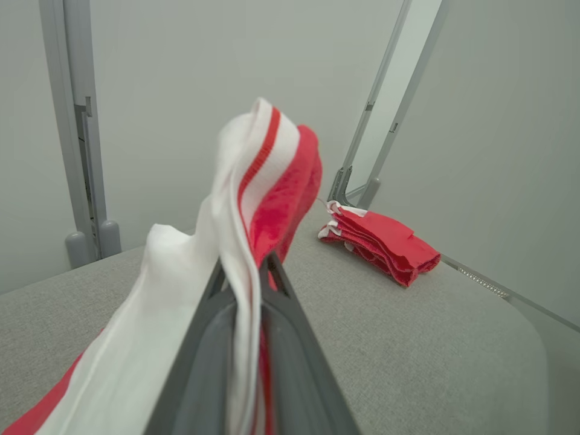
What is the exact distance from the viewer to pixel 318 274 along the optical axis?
41.1 cm

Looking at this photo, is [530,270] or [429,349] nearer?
[429,349]

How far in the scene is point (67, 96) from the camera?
444 millimetres

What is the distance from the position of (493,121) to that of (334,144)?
0.49 metres

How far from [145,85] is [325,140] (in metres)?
0.69

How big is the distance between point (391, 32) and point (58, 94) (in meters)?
1.05

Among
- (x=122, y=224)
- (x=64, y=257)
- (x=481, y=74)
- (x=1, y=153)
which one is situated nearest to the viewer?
(x=1, y=153)

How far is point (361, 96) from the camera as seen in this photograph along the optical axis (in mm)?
1144

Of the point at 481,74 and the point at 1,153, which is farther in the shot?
the point at 481,74

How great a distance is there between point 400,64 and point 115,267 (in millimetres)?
1129

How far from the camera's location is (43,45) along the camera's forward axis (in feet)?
1.27

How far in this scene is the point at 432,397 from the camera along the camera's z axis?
11.74 inches

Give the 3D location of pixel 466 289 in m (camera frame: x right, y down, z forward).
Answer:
(0.282, 0.116, 0.498)

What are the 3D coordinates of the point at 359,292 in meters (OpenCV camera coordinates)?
(0.092, 0.100, 0.404)

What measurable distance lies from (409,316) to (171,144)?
22.31 inches

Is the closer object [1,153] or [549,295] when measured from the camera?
[1,153]

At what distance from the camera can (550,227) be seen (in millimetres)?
957

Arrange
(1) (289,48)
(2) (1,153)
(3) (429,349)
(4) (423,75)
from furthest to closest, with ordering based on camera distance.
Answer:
(4) (423,75), (1) (289,48), (2) (1,153), (3) (429,349)

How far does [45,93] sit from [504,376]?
0.73 metres

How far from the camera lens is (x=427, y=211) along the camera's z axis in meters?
1.14

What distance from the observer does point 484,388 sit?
0.33 m

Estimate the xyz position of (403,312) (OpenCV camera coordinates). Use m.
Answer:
(0.146, 0.123, 0.394)

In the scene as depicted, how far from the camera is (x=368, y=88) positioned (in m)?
1.15
